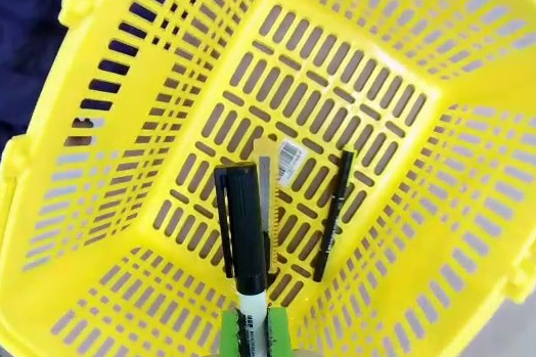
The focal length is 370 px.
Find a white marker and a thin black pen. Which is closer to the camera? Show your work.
White marker: pixel (248, 278), depth ~ 13.4 cm
Thin black pen: pixel (331, 219), depth ~ 33.0 cm
Compare the depths: 13.4 < 33.0
Answer: white marker
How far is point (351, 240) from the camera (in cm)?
34.0
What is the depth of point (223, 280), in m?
0.376
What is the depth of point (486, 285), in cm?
16.1
